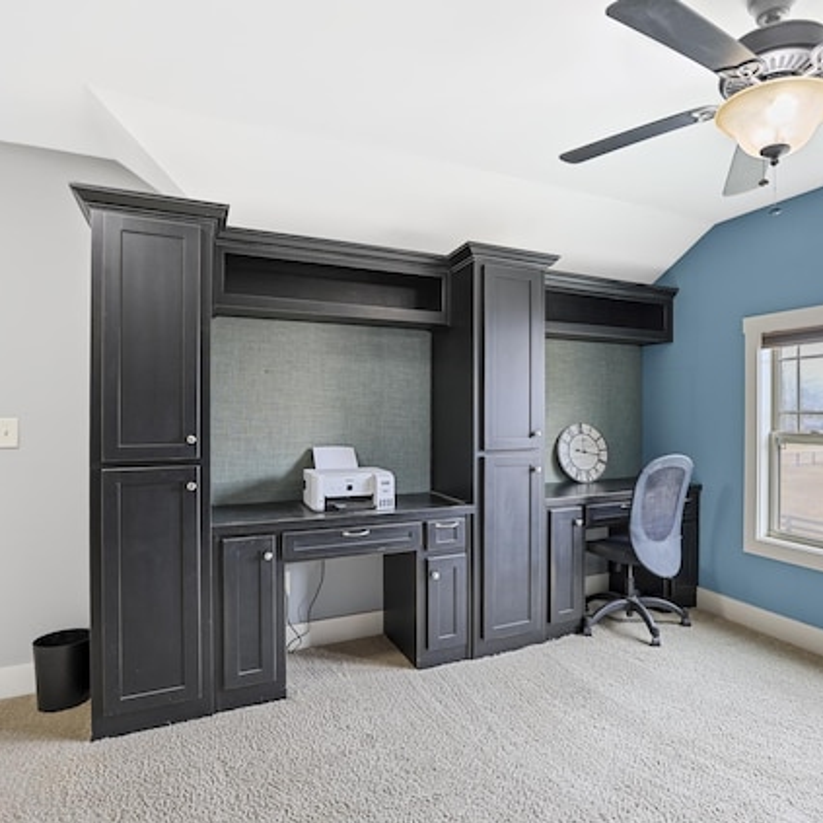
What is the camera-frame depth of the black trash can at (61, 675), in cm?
249.6
